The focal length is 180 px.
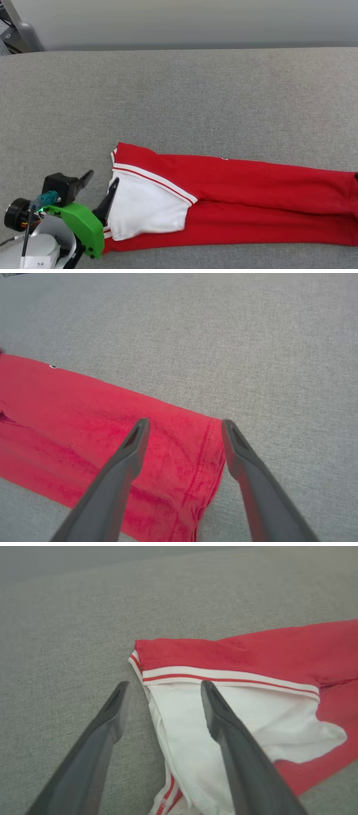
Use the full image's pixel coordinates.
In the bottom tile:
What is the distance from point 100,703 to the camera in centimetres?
17.3

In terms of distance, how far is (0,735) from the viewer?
0.487 ft

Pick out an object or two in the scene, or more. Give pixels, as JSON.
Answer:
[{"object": "white sleeve", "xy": [247, 721]}]

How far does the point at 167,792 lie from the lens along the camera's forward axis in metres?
0.140

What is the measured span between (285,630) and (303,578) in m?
0.165

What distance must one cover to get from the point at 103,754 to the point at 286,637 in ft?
0.794

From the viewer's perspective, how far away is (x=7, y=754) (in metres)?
0.143

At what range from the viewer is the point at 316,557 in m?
0.388

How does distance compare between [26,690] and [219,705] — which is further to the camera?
[26,690]

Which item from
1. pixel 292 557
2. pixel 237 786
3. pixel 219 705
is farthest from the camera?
pixel 292 557

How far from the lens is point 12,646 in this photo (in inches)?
7.66

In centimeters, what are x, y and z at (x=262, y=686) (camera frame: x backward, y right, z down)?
(-19.1, 8.3, 0.6)

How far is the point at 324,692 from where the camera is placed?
206 mm

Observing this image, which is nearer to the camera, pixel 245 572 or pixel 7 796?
pixel 7 796

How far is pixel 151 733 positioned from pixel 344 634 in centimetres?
26.5

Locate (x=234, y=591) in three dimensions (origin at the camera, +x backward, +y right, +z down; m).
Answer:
(-0.282, 0.086, -0.137)

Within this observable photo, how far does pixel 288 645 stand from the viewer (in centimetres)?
22.6

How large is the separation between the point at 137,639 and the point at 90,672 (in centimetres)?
6.3
